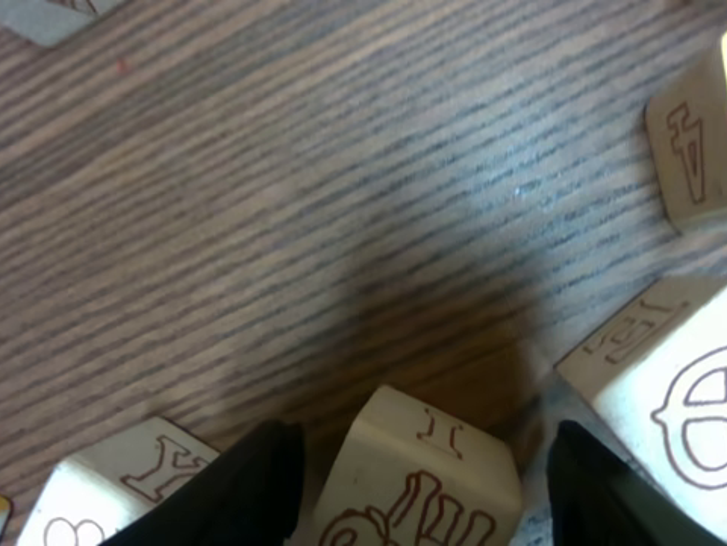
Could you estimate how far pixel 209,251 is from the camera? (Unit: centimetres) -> About 11.8 centimetres
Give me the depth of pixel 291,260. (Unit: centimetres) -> About 11.3 centimetres
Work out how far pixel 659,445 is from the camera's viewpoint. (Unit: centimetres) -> About 6.9 centimetres
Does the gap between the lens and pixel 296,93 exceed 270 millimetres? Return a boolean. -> False
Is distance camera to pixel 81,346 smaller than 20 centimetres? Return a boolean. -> True
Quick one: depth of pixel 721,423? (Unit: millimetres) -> About 68 millimetres
